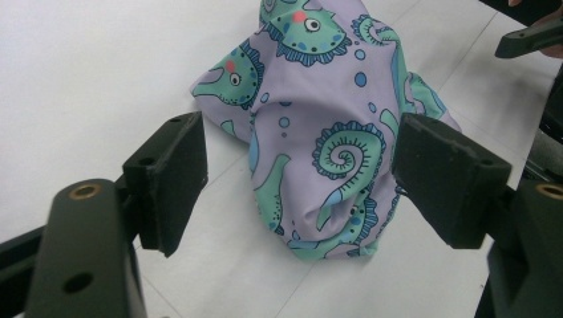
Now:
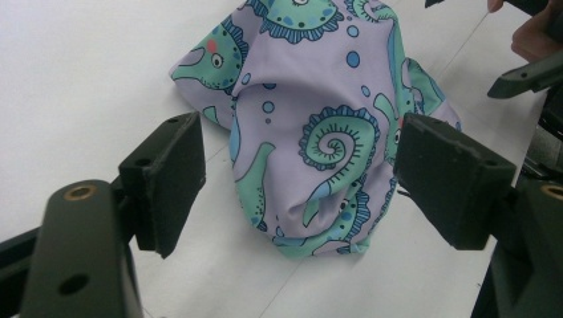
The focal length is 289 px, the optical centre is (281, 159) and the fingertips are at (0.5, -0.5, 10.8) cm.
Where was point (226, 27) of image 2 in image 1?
[244, 49]
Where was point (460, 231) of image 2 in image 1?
[456, 230]
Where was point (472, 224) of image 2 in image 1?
[468, 223]
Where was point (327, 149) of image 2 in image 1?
[338, 160]
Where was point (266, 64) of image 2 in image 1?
[283, 84]
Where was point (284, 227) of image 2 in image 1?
[300, 231]
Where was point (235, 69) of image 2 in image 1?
[252, 87]
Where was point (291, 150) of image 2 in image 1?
[305, 161]
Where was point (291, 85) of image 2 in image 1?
[305, 103]
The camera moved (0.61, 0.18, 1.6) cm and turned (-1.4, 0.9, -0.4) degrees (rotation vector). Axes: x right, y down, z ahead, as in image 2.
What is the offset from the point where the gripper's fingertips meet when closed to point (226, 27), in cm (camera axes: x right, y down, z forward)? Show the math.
Same point in image 1: (244, 49)
Lens distortion: small
With the camera's turn undone = (244, 49) rotated by (1.4, -0.9, 0.4) degrees = (240, 40)
Parallax in x = 240 − 226 = 14 px
Pixels from centre = 240 − 281 = -41 px
Depth = (focal length × move right − pixels from centre × move ahead) / parallax = (289 × 0.61 − (-41) × 1.6) / 14 = (176.29 − (-65.6)) / 14 = 241.89 / 14 = 17.3 cm
Right of the camera = (x − centre x) × depth / focal length = (226 − 281) × 17.3 / 289 = -3.3 cm
Down from the camera = (y − centre y) × depth / focal length = (27 − 159) × 17.3 / 289 = -7.9 cm
From the fingertips = (right, down, depth) − fingertips = (-3.3, -7.9, 17.3) − (0.5, -0.5, 10.8) = (-3.8, -7.4, 6.5) cm
Is that point where the fingertips would close? no
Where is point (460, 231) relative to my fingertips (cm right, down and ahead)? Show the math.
Same point in image 1: (456, 230)
Lens distortion: small
With the camera's turn undone = (456, 230) rotated by (1.4, -0.9, 0.4) degrees = (448, 223)
Parallax in x = 448 − 460 = -12 px
Pixels from centre = 448 − 281 = 167 px
Depth = (focal length × move right − pixels from centre × move ahead) / parallax = (289 × 0.61 − 167 × 1.6) / (-12) = (176.29 − 267.2) / (-12) = -90.91 / (-12) = 7.6 cm
Right of the camera = (x − centre x) × depth / focal length = (460 − 281) × 7.6 / 289 = 4.7 cm
Down from the camera = (y − centre y) × depth / focal length = (231 − 159) × 7.6 / 289 = 1.9 cm
From the fingertips = (right, down, depth) − fingertips = (4.7, 1.9, 7.6) − (0.5, -0.5, 10.8) = (4.2, 2.4, -3.2) cm
Is that point where the fingertips would close? maybe
